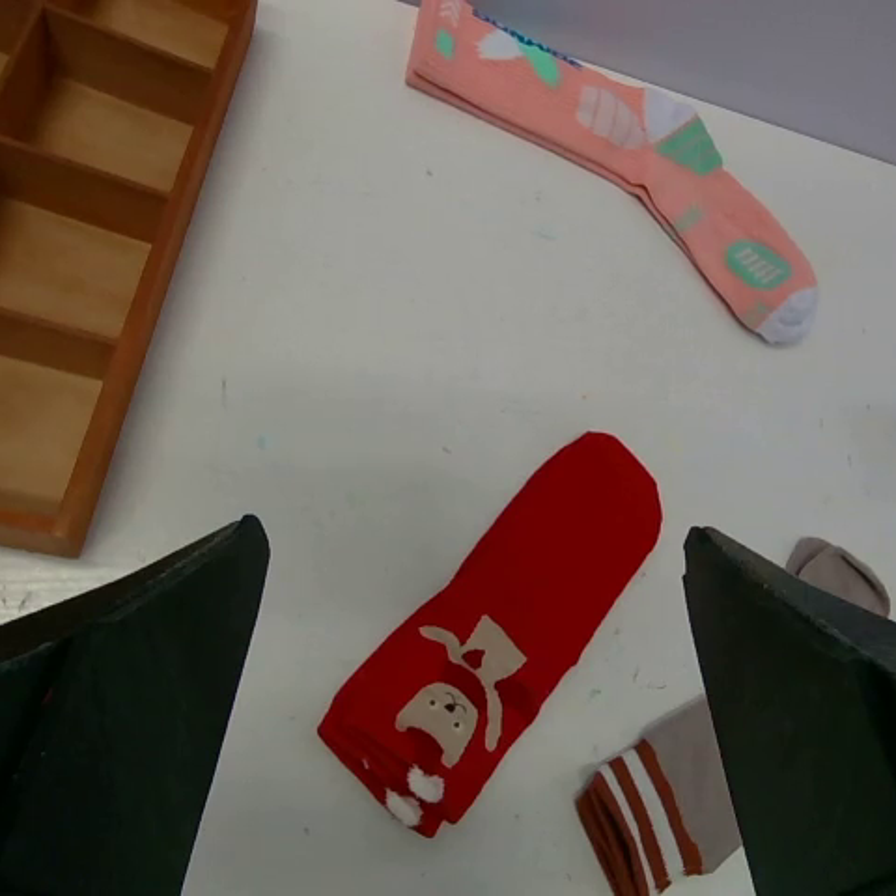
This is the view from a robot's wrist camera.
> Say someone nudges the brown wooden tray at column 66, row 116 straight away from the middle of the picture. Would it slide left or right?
left
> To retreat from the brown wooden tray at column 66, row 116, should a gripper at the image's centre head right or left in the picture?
right
